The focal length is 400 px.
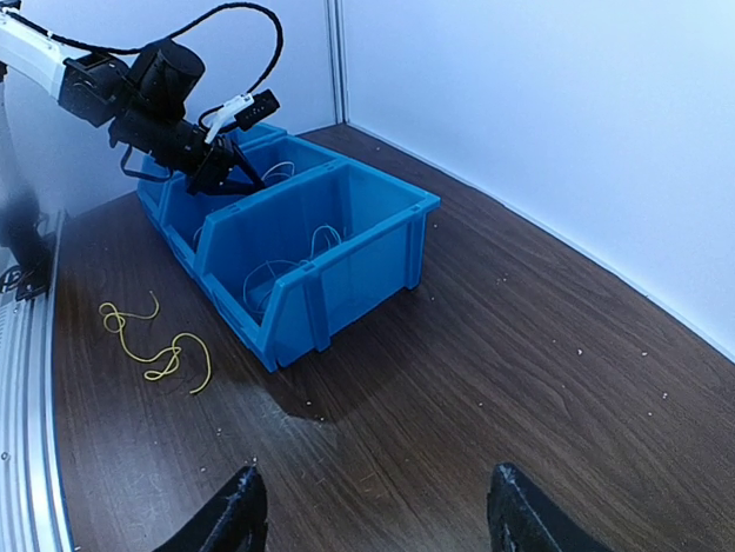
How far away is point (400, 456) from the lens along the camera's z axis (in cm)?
31.9

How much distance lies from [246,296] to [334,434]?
0.710ft

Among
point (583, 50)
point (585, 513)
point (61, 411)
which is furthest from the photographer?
point (583, 50)

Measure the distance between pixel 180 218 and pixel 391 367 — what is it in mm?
365

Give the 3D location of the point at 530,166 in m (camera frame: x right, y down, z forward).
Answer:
(0.258, -0.173, 0.580)

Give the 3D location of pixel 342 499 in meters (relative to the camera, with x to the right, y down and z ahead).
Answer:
(-0.020, 0.182, 0.291)

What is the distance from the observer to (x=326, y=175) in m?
0.48

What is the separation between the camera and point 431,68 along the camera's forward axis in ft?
2.21

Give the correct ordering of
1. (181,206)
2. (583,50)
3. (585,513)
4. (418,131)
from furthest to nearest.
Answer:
(418,131), (181,206), (583,50), (585,513)

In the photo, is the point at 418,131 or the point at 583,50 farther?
the point at 418,131

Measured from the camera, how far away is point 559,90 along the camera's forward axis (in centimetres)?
47.8

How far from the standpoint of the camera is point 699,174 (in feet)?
1.15

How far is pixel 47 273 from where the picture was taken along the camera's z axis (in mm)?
525

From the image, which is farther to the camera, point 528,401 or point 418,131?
point 418,131

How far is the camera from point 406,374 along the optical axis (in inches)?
15.21

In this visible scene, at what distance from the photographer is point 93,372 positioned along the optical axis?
0.39 m

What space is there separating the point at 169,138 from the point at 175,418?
29.5 centimetres

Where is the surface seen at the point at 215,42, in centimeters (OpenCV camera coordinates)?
(-33.2, -50.6, 72.5)

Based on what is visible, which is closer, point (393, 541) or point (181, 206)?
point (393, 541)

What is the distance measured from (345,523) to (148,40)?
88.5 centimetres

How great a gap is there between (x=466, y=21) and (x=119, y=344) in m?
0.70

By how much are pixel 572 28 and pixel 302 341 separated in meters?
0.52

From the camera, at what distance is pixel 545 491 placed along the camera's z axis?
280mm
